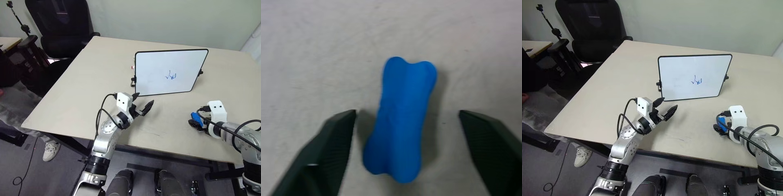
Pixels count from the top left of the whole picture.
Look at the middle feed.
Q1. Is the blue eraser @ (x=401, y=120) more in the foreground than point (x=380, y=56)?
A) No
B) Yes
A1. B

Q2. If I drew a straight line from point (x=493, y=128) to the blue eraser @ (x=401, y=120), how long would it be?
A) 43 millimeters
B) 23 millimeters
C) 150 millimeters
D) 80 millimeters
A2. A

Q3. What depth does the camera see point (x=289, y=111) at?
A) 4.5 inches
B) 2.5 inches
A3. A

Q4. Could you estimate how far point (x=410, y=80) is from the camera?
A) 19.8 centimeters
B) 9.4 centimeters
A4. B

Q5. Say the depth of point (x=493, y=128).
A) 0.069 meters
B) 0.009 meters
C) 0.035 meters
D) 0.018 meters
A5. A

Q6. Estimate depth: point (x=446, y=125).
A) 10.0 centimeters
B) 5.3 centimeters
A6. A

